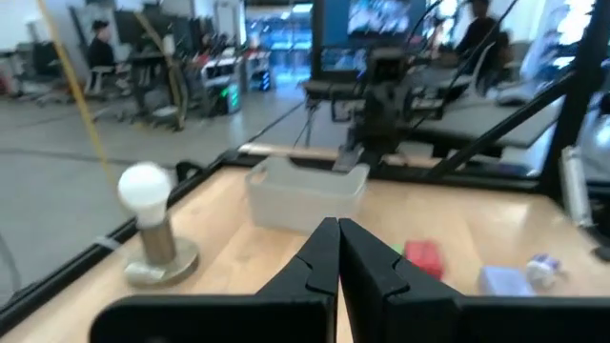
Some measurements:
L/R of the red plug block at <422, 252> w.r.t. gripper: right
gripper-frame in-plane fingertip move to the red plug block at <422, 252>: right: 14.7cm, then down: 18.9cm
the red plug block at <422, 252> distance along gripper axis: 26.5cm
